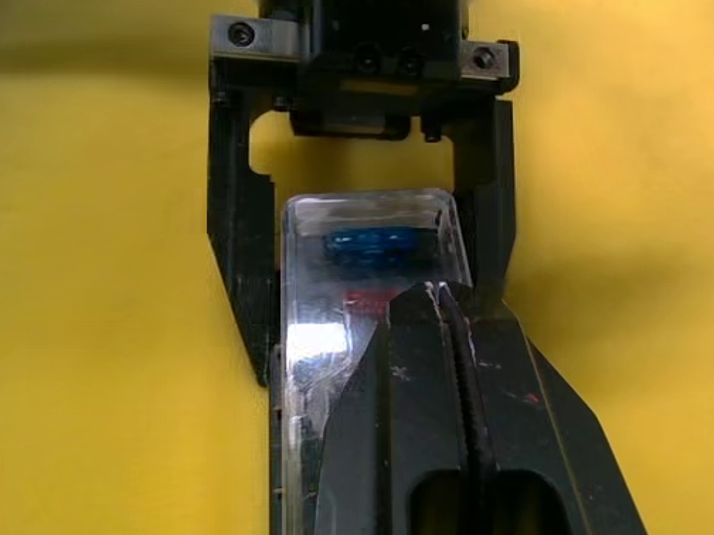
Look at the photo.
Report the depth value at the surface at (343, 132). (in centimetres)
about 15.8 centimeters
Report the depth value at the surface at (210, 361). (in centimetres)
about 13.4 centimeters
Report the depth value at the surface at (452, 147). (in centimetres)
about 15.0 centimeters
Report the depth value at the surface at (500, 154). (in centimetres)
about 13.6 centimeters
